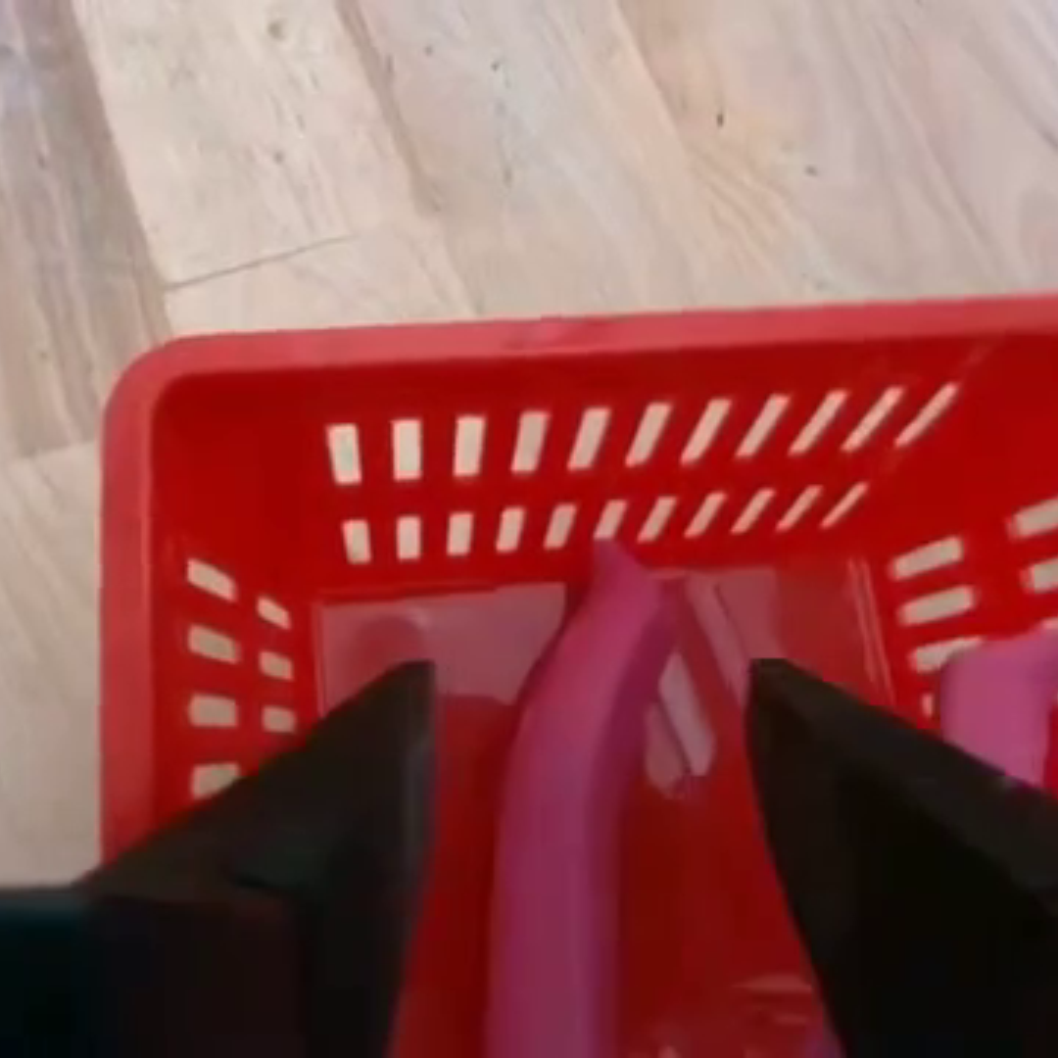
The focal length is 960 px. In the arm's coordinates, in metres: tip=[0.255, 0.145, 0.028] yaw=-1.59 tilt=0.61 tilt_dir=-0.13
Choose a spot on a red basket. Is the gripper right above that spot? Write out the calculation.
Red basket: at (947, 465)
Spot straight below the gripper: (577, 700)
Gap right in the image ~ 0.043 m
Gap up in the image ~ 0.028 m
Image right, in the arm's axes = (cos(yaw), sin(yaw)) = (cos(-1.59), sin(-1.59)) = (-0.019, -1.000)
Image up, in the arm's axes = (-sin(yaw), cos(yaw)) = (1.000, -0.019)
Move = gap right * image right + gap up * image up = 0.043 * (-0.019, -1.000) + 0.028 * (1.000, -0.019) = (0.027, -0.044) m
New position = tip + move = (0.255, 0.145) + (0.027, -0.044) = (0.282, 0.101) m
Distance to move = sqrt(0.027**2 + (-0.044)**2) = 0.052 m
Lined up (within 0.02 m)? 0.052 >= 0.02, so no
